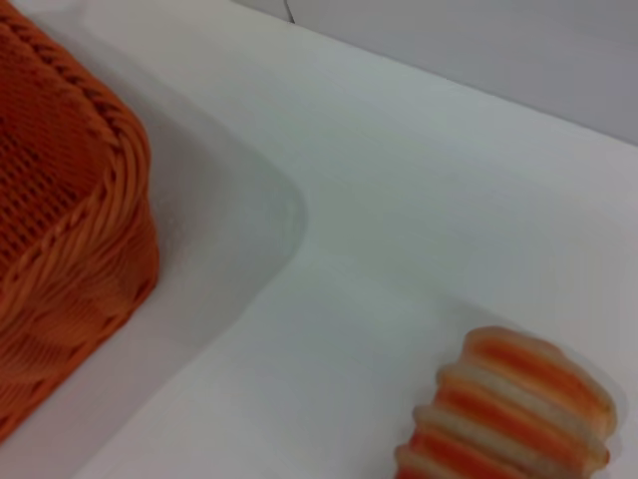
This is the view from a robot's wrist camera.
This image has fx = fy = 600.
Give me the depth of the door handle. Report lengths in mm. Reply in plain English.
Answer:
I can't tell, because I don't see any door handle.
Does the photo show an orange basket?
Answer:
yep
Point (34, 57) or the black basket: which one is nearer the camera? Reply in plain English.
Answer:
I'd need a view that shows the black basket, and this one doesn't.
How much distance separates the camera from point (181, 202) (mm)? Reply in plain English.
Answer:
Around 331 millimetres.
